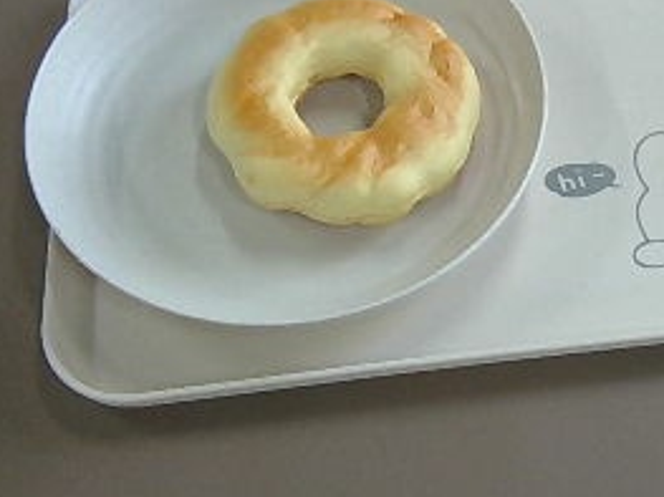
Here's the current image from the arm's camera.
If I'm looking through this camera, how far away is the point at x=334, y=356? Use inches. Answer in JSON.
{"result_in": 16.8}
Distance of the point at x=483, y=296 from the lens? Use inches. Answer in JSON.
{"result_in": 17.0}
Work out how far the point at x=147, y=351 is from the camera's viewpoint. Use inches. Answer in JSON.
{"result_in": 17.3}
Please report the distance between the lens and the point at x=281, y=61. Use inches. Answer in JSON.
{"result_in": 18.2}
